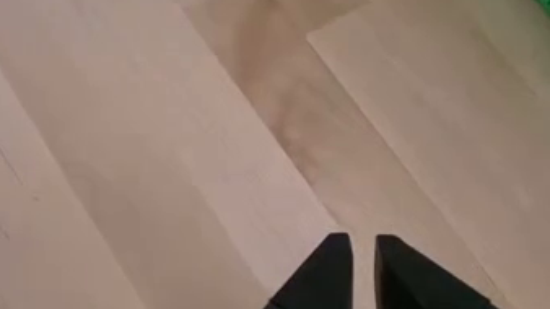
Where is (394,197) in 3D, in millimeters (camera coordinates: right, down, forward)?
(59, 21, 256)

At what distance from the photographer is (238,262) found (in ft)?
0.79

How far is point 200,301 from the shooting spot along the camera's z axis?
0.23 m

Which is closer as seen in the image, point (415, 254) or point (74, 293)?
point (415, 254)

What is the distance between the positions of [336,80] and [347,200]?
66mm

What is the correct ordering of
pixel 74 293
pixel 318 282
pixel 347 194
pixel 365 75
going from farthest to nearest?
pixel 365 75
pixel 347 194
pixel 74 293
pixel 318 282

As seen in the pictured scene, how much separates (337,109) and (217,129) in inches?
2.44

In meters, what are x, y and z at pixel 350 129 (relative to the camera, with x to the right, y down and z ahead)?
(0.039, -0.013, 0.269)

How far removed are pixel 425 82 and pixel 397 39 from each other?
0.03m

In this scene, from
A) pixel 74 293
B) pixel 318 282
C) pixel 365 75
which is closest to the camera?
pixel 318 282

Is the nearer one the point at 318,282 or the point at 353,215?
the point at 318,282

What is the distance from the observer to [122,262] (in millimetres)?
236

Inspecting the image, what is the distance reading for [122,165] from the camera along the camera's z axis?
253mm

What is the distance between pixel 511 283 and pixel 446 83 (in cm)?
11.0

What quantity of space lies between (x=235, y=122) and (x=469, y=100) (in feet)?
0.42

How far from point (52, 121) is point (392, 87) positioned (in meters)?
0.17

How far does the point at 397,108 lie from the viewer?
0.904 ft

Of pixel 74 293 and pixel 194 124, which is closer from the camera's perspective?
pixel 74 293

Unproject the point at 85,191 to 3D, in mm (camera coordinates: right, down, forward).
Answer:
(-85, 17, 247)

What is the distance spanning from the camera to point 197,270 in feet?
0.78

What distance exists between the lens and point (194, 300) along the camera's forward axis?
0.23 metres

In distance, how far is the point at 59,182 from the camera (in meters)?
0.25

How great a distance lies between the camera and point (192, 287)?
0.769ft
